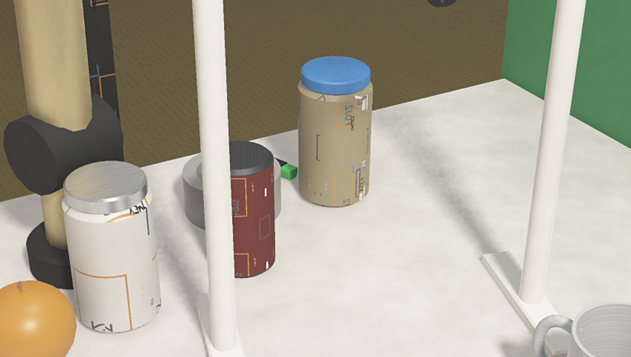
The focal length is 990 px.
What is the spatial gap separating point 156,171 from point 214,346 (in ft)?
1.16

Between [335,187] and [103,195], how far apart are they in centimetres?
31.1

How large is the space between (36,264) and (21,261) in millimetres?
54

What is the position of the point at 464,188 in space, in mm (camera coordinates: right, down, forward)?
(170, 11, 1131)

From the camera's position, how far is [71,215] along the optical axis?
0.84 m

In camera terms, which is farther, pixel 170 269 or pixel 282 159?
pixel 282 159

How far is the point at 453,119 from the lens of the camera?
1287 mm

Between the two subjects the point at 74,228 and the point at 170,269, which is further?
the point at 170,269

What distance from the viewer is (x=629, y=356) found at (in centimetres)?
79.9

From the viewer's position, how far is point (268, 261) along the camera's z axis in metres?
0.98

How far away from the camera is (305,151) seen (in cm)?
106.8

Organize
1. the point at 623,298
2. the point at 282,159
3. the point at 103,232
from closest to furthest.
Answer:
the point at 103,232 < the point at 623,298 < the point at 282,159

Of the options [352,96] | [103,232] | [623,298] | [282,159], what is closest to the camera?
[103,232]

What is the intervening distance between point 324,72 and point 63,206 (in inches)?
12.65

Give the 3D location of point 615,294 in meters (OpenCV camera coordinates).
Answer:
(0.288, 0.112, 0.954)

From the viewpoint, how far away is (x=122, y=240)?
848mm

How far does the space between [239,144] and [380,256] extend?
0.19m

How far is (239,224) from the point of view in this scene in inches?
36.99

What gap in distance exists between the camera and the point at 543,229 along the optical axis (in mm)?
880

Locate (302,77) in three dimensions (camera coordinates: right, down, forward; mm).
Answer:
(-14, -106, 1040)

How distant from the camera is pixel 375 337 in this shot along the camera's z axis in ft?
2.94

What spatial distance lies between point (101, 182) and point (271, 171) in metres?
0.17

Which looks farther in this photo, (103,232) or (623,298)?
(623,298)
